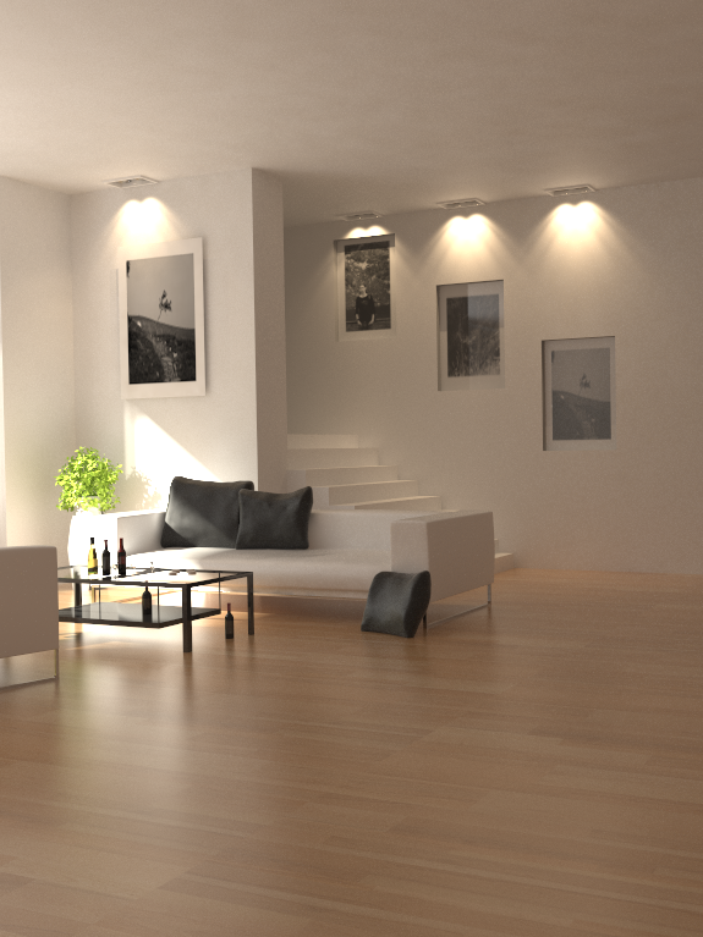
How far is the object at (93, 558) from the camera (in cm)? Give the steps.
Edge pixels: (92, 537), (92, 575)
Physical size: about 25.9 cm
Apparent size = 575 - 537 = 38 px
Focal length: about 1080 px
Depth = focal length * physical size / apparent size = 1080 * 25.9 / 38 = 736.1 cm
